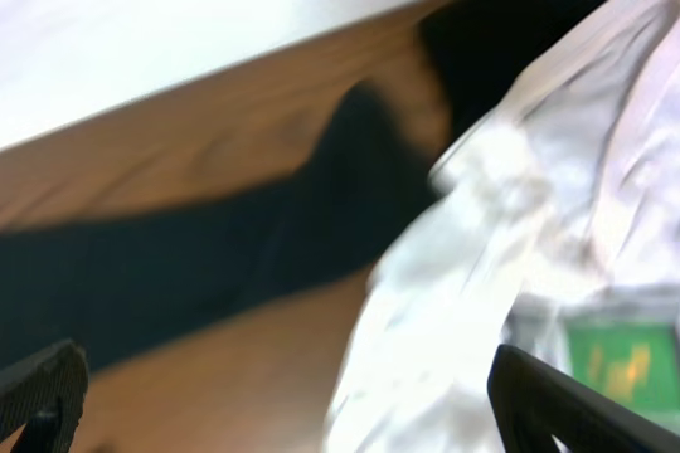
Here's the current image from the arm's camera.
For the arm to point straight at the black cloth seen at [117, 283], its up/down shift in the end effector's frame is 143mm down.
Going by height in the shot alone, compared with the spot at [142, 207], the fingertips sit lower.
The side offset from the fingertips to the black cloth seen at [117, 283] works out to 166mm left.
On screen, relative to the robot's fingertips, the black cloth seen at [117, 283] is higher.
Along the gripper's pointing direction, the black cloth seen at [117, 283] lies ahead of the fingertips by 259mm.
